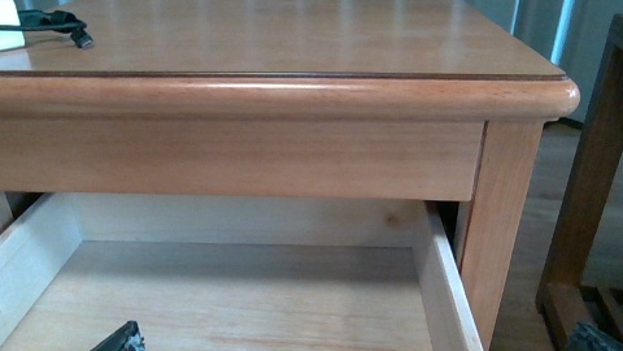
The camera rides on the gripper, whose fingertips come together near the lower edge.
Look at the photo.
The drawer at pixel (452, 304) is positioned to the gripper's right.
The along-axis distance from the fingertips to the drawer at pixel (452, 304) works out to 18.2 centimeters.
